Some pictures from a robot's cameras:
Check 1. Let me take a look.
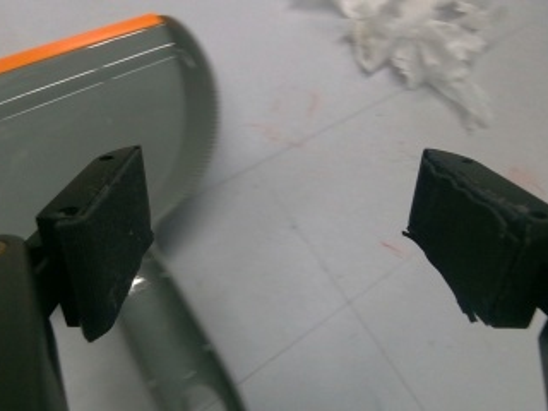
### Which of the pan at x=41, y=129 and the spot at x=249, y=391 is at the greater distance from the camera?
pan at x=41, y=129

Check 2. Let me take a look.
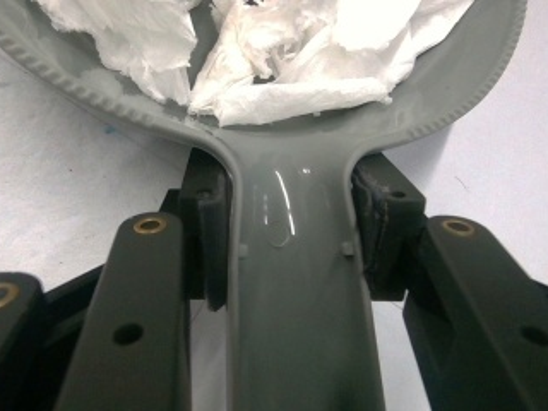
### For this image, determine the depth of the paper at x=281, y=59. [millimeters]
106

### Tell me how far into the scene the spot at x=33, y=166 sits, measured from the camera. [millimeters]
98

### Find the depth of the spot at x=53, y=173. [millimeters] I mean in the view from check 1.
190

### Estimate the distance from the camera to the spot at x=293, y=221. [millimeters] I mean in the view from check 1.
205

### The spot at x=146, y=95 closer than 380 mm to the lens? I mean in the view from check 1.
Yep.

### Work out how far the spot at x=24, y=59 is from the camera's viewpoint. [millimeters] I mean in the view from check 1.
211

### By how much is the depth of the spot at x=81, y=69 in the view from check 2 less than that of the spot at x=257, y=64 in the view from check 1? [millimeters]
154

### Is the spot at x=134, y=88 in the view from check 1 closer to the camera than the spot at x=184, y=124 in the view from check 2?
Nope.

